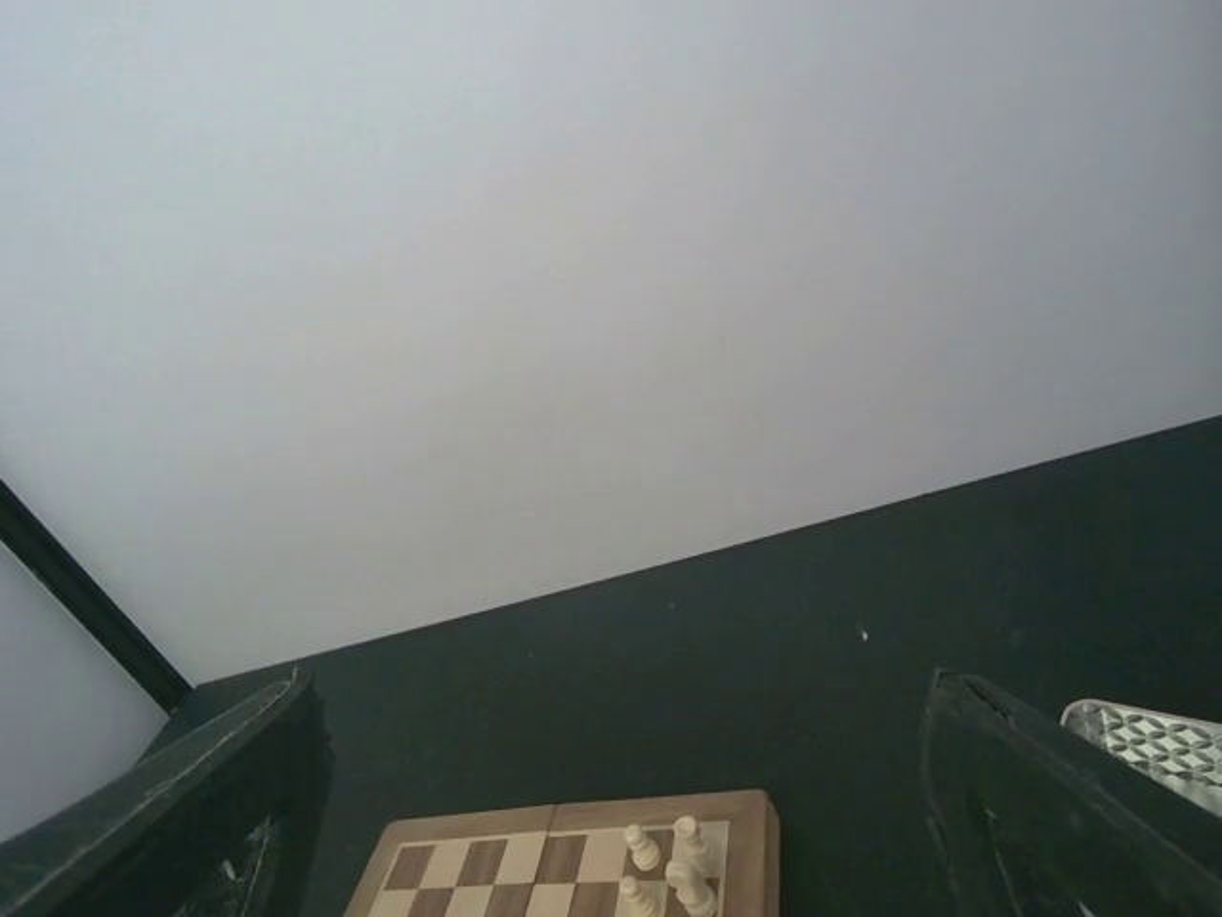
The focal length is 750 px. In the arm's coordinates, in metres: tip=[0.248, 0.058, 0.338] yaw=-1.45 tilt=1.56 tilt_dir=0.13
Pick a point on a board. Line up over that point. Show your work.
Board: at (545, 860)
Spot straight below the gripper: below the image
Gap right in the image ≈ -0.182 m
Gap up in the image ≈ 0.227 m
Image right, in the arm's axes = (cos(yaw), sin(yaw)) = (cos(-1.45), sin(-1.45)) = (0.121, -0.993)
Image up, in the arm's axes = (-sin(yaw), cos(yaw)) = (0.993, 0.121)
Move = gap right × image right + gap up × image up = -0.182 × (0.121, -0.993) + 0.227 × (0.993, 0.121) = (0.203, 0.208) m
Goal = tip + move = (0.248, 0.058) + (0.203, 0.208) = (0.451, 0.266) m
Distance to move = √(0.203² + 0.208²) = 0.291 m
Lined up before the move (within 0.02 m)? 0.291 ≥ 0.02, so no
